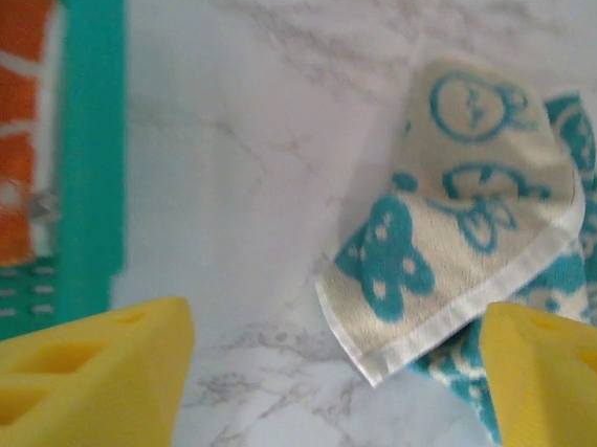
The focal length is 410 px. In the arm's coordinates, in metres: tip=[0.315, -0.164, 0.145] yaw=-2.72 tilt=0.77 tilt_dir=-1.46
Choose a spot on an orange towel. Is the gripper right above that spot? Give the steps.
Orange towel: at (31, 23)
Where the gripper would land: (268, 296)
Gap right in the image ≈ -0.118 m
Gap up in the image ≈ 0.123 m
Image right, in the arm's axes = (cos(yaw), sin(yaw)) = (cos(-2.72), sin(-2.72)) = (-0.912, -0.409)
Image up, in the arm's axes = (-sin(yaw), cos(yaw)) = (0.409, -0.912)
Move = gap right * image right + gap up * image up = -0.118 * (-0.912, -0.409) + 0.123 * (0.409, -0.912) = (0.158, -0.064) m
New position = tip + move = (0.315, -0.164) + (0.158, -0.064) = (0.473, -0.228) m
Distance to move = sqrt(0.158^2 + (-0.064)^2) = 0.170 m
Lined up (within 0.02 m)? 0.170 >= 0.02, so no
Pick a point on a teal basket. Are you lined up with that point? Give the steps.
Teal basket: at (61, 289)
Where the gripper would land: (268, 296)
Gap right in the image ≈ -0.067 m
Gap up in the image ≈ 0.006 m
Image right, in the arm's axes = (cos(yaw), sin(yaw)) = (cos(-2.72), sin(-2.72)) = (-0.912, -0.409)
Image up, in the arm's axes = (-sin(yaw), cos(yaw)) = (0.409, -0.912)
Move = gap right * image right + gap up * image up = -0.067 * (-0.912, -0.409) + 0.006 * (0.409, -0.912) = (0.064, 0.022) m
New position = tip + move = (0.315, -0.164) + (0.064, 0.022) = (0.379, -0.142) m
Distance to move = sqrt(0.064^2 + 0.022^2) = 0.068 m
Lined up (within 0.02 m)? 0.068 >= 0.02, so no
